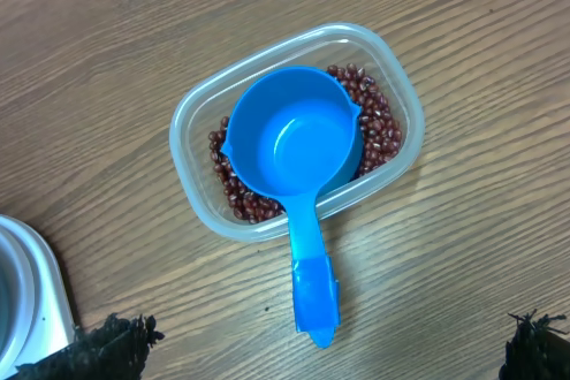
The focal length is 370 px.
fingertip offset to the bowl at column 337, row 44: right: 0.004 meters / up: 0.066 meters / forward: 0.210 meters
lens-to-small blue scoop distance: 0.280 meters
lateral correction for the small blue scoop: left
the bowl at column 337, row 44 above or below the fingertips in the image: above
